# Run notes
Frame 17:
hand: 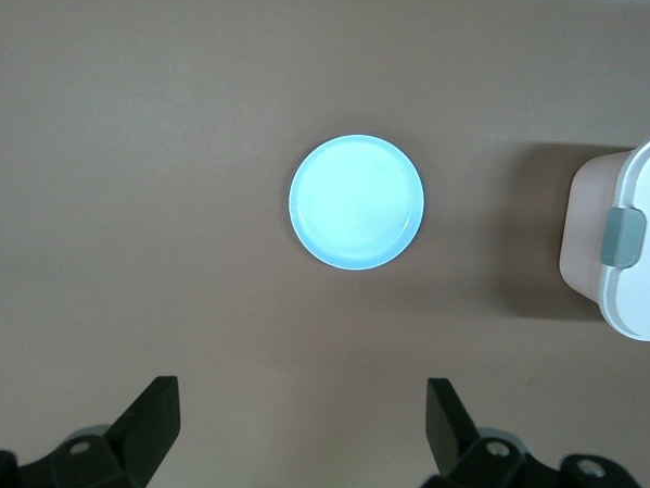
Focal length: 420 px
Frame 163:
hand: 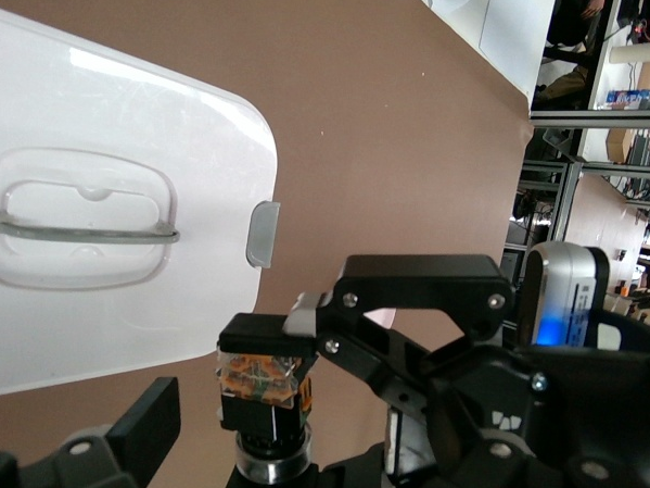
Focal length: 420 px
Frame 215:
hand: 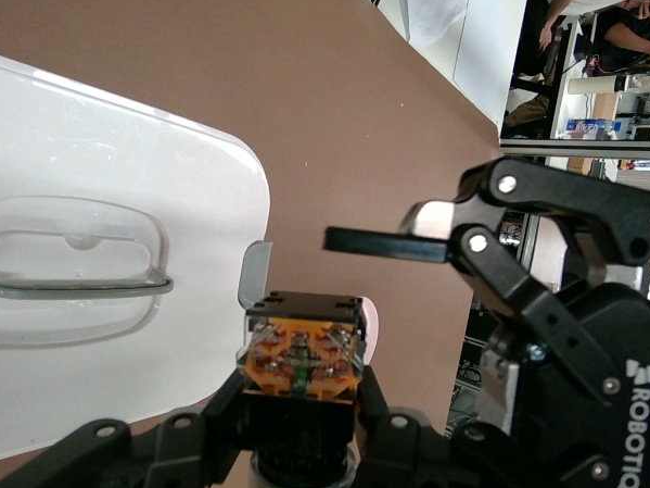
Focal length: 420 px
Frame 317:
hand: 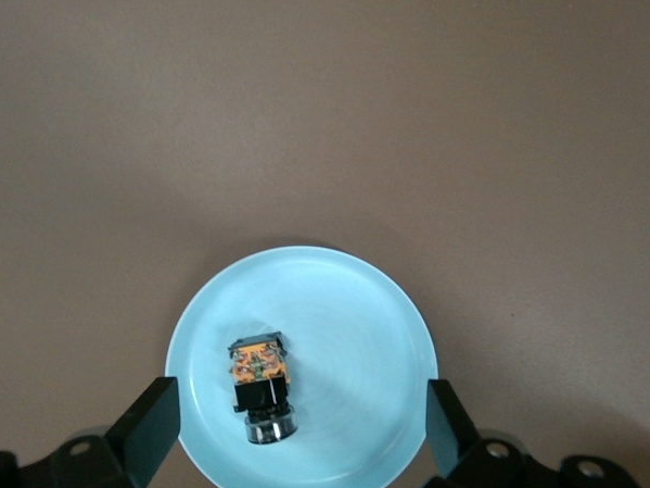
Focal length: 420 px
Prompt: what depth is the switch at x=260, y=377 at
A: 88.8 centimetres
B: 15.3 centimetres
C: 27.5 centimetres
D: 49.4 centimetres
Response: C

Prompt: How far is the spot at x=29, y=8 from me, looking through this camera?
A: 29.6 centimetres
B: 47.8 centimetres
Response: A

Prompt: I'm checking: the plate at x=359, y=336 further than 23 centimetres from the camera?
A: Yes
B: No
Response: A

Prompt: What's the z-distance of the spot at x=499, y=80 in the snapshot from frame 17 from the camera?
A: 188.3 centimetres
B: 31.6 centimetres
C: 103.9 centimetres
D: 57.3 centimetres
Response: D

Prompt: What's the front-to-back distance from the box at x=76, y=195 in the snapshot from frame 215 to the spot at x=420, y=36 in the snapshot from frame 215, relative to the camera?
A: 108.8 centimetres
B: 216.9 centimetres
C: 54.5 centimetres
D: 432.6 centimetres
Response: C

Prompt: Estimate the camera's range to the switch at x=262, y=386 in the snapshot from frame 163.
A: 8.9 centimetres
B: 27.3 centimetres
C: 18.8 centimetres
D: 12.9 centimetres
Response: C

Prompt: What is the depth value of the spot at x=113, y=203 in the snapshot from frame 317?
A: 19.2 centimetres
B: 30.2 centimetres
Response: B

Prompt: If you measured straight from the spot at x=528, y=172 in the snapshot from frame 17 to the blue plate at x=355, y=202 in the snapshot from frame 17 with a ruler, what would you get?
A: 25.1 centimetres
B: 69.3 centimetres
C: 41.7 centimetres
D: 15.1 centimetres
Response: A

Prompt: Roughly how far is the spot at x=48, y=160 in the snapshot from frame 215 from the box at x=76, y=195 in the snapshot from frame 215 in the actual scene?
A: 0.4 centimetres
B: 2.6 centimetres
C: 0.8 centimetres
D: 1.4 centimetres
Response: B

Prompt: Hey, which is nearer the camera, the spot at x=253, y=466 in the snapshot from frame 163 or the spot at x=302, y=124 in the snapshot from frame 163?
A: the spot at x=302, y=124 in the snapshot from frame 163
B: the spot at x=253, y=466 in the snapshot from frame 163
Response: B

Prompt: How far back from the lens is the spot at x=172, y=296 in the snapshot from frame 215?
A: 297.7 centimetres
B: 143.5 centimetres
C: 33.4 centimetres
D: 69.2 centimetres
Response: C

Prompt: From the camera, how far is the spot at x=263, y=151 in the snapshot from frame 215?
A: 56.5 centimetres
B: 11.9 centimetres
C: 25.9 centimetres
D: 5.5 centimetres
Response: A

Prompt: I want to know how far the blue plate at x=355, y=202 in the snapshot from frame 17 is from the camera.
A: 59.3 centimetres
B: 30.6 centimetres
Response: A

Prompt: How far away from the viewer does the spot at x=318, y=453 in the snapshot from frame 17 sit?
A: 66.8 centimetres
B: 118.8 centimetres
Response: A

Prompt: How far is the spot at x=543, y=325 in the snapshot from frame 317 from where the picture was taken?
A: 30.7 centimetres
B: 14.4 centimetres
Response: A

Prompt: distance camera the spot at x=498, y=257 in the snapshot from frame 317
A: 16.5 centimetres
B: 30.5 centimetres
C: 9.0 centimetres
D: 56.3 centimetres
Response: B

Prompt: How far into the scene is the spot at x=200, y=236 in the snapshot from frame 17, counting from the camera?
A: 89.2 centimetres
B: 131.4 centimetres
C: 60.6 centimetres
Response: C

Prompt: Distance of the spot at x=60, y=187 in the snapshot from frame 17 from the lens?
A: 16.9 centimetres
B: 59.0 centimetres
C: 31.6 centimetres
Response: B

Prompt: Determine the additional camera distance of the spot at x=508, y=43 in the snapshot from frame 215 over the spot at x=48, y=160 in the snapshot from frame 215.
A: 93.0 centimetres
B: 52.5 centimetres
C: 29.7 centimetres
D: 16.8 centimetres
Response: A

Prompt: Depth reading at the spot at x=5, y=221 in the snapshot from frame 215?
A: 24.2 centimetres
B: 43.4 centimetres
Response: A

